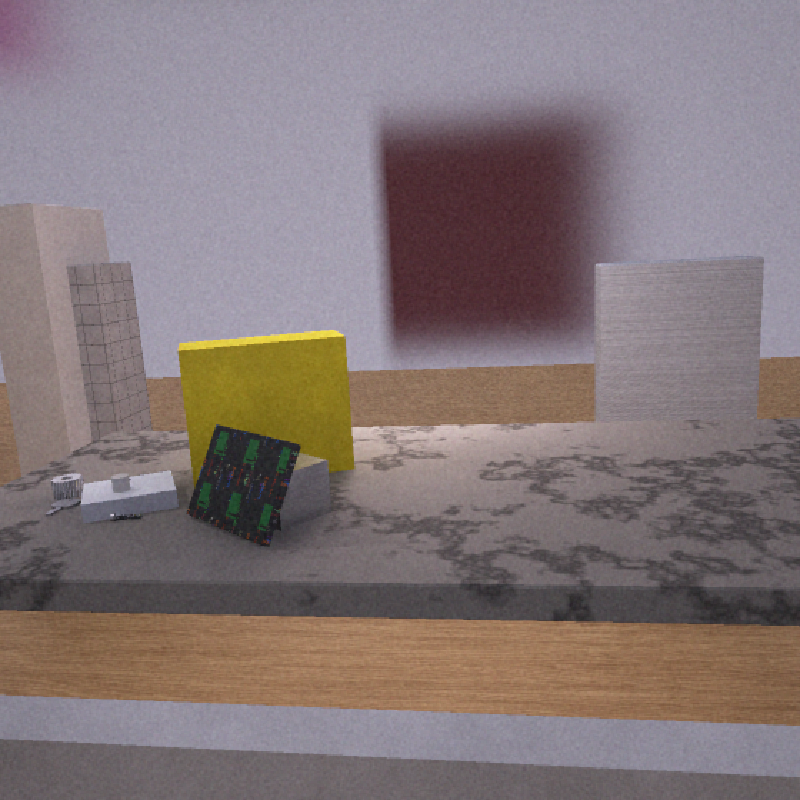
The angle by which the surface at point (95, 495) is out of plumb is 89°.
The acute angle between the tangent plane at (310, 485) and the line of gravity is 0°.
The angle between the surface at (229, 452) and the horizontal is 62°.
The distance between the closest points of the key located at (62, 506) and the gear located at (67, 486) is 7 mm.
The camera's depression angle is 12°.
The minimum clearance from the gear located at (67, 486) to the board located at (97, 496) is 22 mm.
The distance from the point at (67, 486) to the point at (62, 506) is 36 mm.
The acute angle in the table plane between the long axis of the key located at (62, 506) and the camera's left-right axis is 80°.
